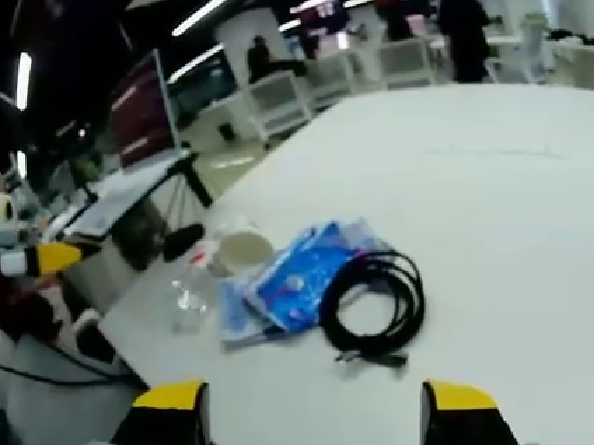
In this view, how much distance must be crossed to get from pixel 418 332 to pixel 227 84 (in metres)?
4.622

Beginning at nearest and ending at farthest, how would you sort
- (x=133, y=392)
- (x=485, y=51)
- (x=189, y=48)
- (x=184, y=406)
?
(x=184, y=406) → (x=133, y=392) → (x=485, y=51) → (x=189, y=48)

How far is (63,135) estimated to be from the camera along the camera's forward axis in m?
3.297

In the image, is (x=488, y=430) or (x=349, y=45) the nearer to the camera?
(x=488, y=430)

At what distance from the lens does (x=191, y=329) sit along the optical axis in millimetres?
354

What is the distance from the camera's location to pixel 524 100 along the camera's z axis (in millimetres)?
608

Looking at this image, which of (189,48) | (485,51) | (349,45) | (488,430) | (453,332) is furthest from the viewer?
(189,48)

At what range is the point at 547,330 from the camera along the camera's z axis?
176 mm

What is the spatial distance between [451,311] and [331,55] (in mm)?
3153

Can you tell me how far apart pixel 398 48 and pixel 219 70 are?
2.931 m

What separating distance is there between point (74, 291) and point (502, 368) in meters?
1.962

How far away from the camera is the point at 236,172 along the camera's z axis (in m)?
3.403

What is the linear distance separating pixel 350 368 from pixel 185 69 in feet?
16.318

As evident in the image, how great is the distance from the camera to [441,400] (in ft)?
0.240

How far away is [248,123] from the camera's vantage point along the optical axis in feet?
13.934

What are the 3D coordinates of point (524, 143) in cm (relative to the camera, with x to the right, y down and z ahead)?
(42.6, -16.3, 42.9)

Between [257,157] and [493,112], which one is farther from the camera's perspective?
[257,157]

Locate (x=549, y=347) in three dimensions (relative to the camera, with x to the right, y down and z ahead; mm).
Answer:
(212, 98, 164)

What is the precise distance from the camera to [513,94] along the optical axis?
664 mm

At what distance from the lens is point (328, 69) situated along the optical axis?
2.828m

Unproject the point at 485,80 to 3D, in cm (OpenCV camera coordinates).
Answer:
(158.8, -127.4, 197.3)

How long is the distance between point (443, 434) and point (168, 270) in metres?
0.529
